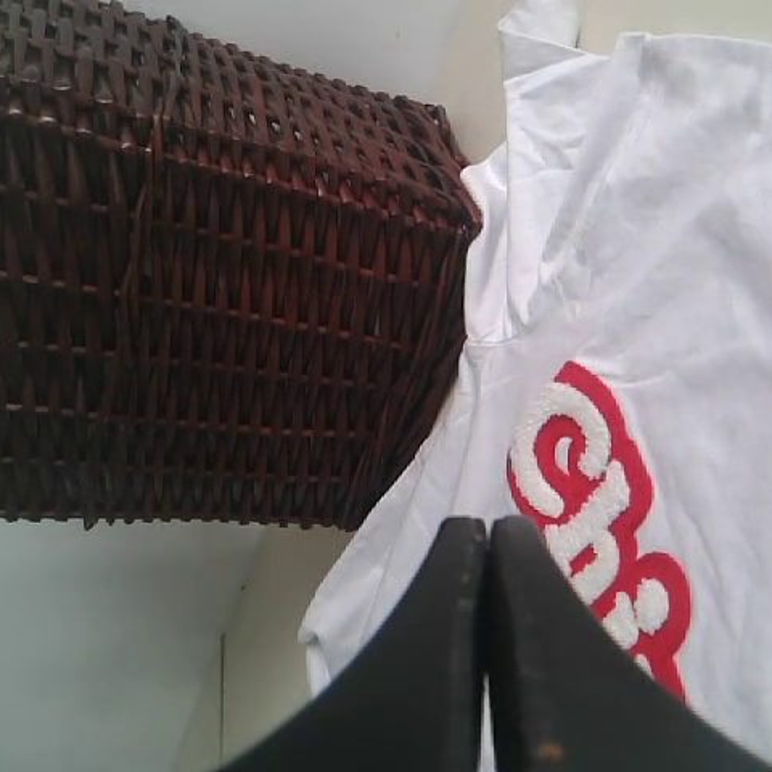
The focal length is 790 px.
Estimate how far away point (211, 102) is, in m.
0.451
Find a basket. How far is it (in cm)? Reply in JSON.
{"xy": [182, 274], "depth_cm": 43.6}
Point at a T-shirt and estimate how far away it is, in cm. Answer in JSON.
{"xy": [727, 274], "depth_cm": 29.8}
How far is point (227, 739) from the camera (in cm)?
81.4
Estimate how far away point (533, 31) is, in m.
0.484
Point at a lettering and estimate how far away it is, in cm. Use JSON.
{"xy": [591, 507], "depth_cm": 35.2}
